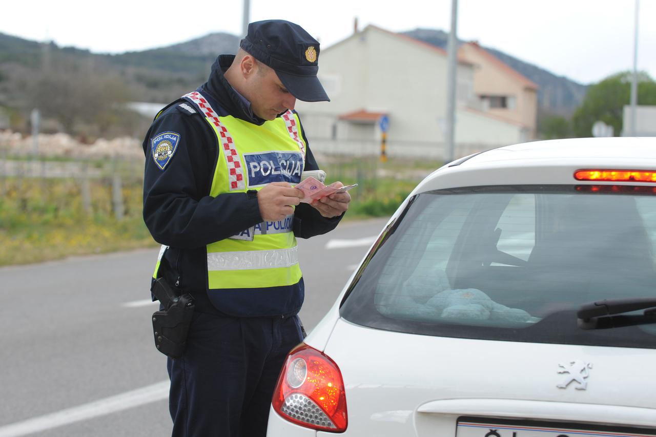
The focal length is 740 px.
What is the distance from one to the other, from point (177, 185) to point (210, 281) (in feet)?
1.13

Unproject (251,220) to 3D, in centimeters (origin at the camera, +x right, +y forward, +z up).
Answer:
(-25, 243, -1)

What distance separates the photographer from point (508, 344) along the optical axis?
77.6 inches

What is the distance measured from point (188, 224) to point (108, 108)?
5793cm

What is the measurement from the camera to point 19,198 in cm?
1388

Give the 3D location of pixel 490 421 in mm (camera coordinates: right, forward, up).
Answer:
(408, 1869, -512)

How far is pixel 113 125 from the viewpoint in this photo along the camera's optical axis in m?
57.5

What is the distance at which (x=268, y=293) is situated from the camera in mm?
2594

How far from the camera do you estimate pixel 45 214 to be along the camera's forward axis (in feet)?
44.7

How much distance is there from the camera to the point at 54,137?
147ft

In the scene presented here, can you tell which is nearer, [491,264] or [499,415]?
[499,415]

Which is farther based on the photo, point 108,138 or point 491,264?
point 108,138

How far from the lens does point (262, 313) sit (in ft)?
8.46

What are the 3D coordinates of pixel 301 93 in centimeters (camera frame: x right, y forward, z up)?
(-9, 259, 44)

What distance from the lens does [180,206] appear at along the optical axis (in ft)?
7.91

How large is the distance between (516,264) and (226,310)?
3.17ft

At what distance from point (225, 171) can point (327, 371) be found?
0.82 meters

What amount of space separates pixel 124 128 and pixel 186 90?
18.9m

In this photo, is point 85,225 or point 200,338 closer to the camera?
point 200,338

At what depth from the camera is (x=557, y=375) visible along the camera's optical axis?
1850 millimetres

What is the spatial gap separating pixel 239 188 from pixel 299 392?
2.53 feet

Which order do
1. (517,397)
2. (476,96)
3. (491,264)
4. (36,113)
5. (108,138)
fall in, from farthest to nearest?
(476,96)
(108,138)
(36,113)
(491,264)
(517,397)

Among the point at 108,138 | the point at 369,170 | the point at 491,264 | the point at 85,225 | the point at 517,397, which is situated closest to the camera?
the point at 517,397
